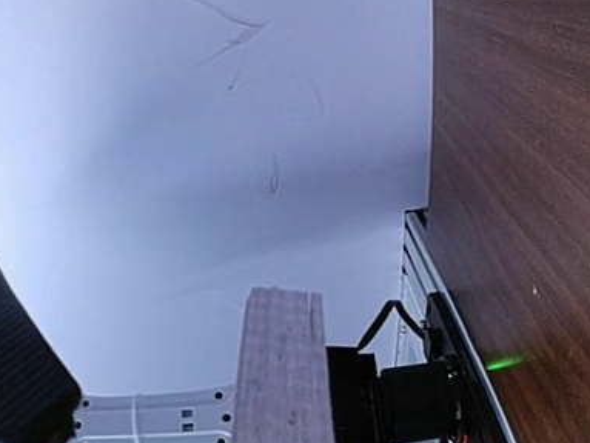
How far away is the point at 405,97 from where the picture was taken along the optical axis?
0.479 m

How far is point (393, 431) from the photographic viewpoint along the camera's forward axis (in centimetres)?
36.2

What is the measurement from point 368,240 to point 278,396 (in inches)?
19.52

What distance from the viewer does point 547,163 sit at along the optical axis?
0.246 m

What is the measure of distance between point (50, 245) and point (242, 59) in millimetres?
308

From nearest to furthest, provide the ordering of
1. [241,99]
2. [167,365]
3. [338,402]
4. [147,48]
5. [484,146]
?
[484,146] < [338,402] < [147,48] < [241,99] < [167,365]

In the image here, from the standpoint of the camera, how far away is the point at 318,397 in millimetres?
81

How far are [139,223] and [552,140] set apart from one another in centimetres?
43.0

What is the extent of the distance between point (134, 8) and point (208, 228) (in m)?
0.242

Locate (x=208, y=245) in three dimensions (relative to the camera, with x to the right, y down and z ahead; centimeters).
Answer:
(-9.4, 2.6, 56.6)

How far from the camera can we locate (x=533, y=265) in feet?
0.892

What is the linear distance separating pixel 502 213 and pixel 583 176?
0.323ft

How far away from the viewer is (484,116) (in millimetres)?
319

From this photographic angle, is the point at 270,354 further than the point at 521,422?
No

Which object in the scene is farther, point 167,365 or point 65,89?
point 167,365

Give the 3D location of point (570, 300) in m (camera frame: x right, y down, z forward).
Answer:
(0.137, 0.037, 0.232)

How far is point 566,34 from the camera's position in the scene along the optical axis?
20.8cm

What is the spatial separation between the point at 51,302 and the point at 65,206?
0.490 ft

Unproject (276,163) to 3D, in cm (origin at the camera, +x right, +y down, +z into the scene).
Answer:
(-1.8, -5.7, 51.7)

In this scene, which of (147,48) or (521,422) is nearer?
(521,422)

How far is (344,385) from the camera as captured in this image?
361 mm

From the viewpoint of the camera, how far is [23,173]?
1.658 ft

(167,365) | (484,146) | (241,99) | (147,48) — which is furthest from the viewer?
(167,365)
